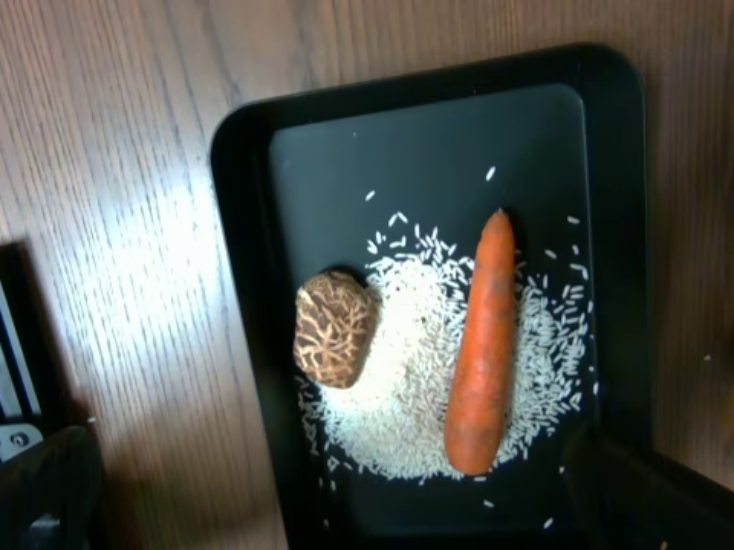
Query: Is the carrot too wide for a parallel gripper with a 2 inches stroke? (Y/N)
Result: N
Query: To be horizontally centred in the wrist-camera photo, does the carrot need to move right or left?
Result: left
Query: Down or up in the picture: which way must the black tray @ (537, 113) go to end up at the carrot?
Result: down
